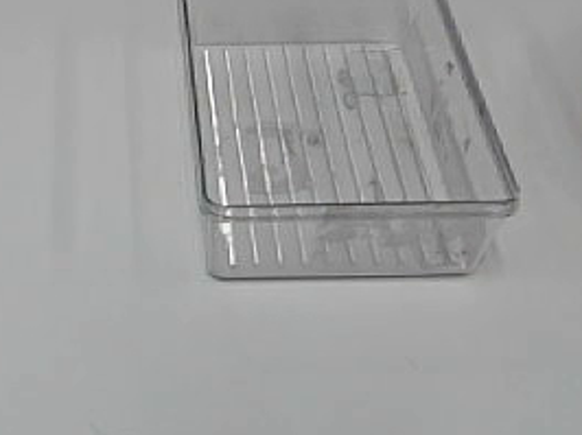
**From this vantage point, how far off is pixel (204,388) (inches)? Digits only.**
17.1

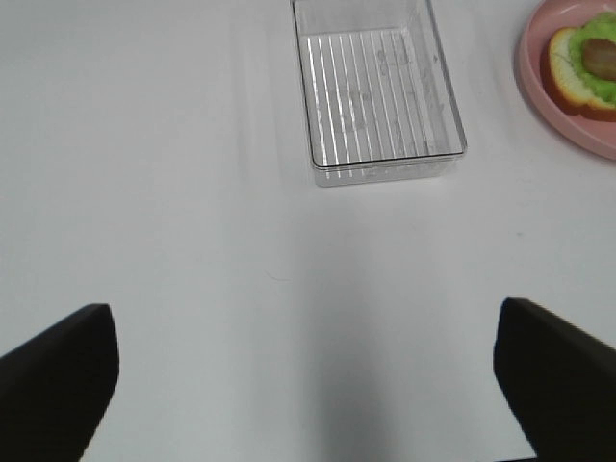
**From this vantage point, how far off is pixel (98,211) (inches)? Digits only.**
16.5

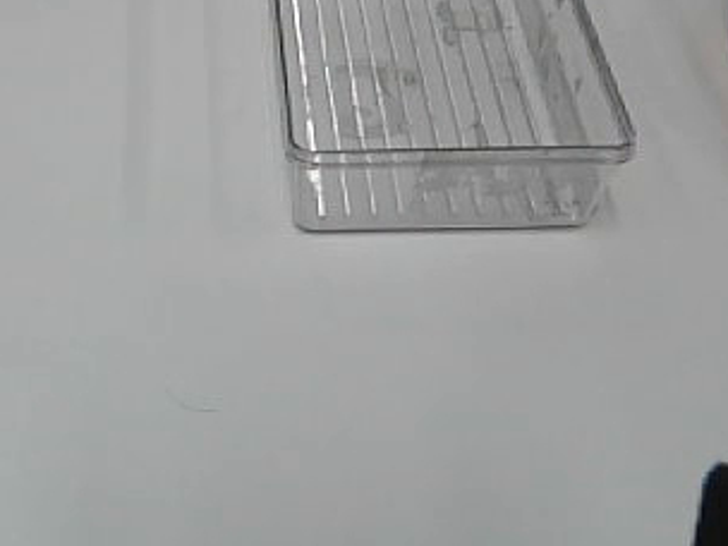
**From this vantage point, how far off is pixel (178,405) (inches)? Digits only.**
16.4

